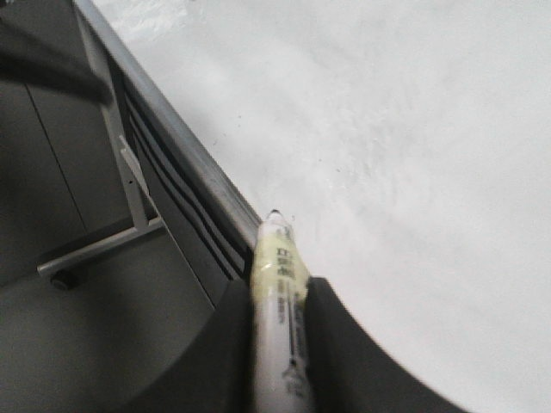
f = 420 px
### Report the depth value at the spot at (226, 216). In cm, please.
Around 33.8 cm

### Which is closer to where the photo was taken from, the spot at (109, 267) or the spot at (172, 59)?
The spot at (172, 59)

### Is the spot at (455, 119) at a shallower depth than the spot at (533, 393)? Answer yes or no.
No

### Where along the depth axis is the spot at (78, 232), counting from the camera (cm)?
Around 121.0 cm

### How far is the spot at (7, 265) from where the picture was taken (cm)?
Around 123.6 cm

### What's the straight distance from the spot at (455, 119) over to the spot at (109, 267) (cm)?
Around 127.5 cm

### Find the real distance, not the image one, between the spot at (226, 216) and the spot at (533, 393). In cm, please.
Around 22.6 cm

### In the actual world, the spot at (172, 59) is how far from the spot at (78, 232) (cm)?
Around 94.2 cm

